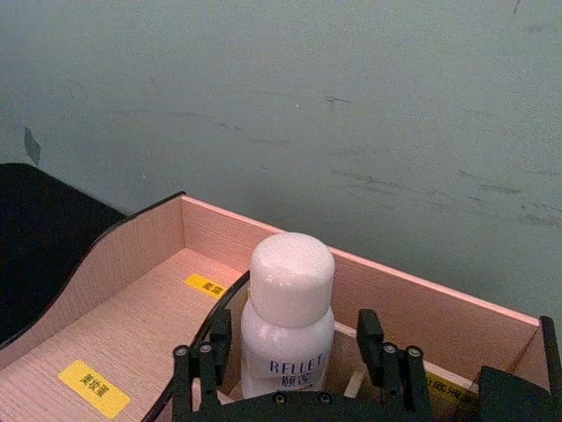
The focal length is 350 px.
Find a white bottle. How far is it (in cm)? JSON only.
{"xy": [287, 316], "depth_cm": 13.8}
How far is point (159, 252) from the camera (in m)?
0.299
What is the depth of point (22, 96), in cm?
59.1
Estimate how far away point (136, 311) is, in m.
0.254
